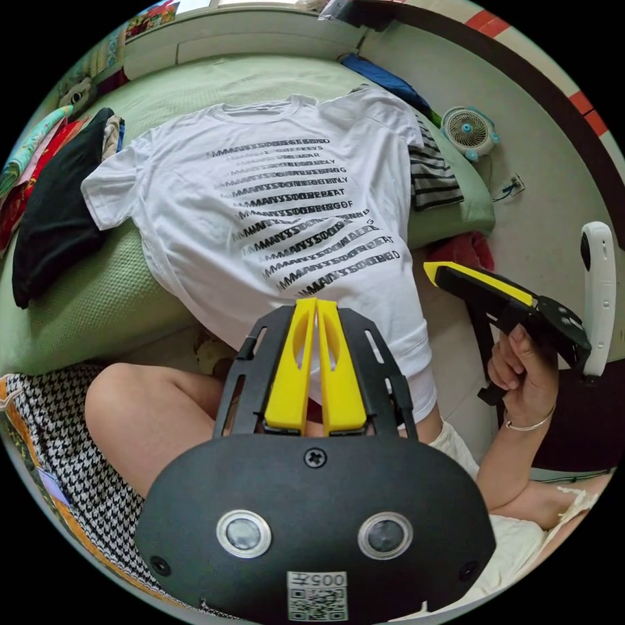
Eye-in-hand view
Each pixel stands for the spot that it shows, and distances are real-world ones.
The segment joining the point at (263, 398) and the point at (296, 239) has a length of 223 millimeters.
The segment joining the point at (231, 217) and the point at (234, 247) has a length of 45 millimeters.
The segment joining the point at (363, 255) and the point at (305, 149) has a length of 252 millimeters.
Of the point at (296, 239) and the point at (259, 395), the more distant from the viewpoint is the point at (296, 239).
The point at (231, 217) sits 239 millimeters from the camera.
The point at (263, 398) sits 68 millimeters from the camera.
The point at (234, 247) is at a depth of 243 millimeters.
